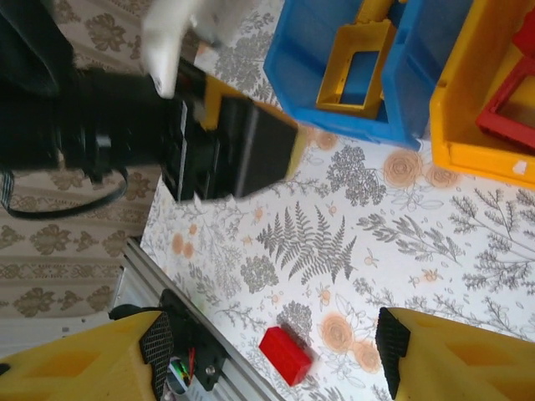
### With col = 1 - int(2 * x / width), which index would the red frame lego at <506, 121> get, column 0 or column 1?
column 0

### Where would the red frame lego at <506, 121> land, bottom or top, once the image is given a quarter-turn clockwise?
bottom

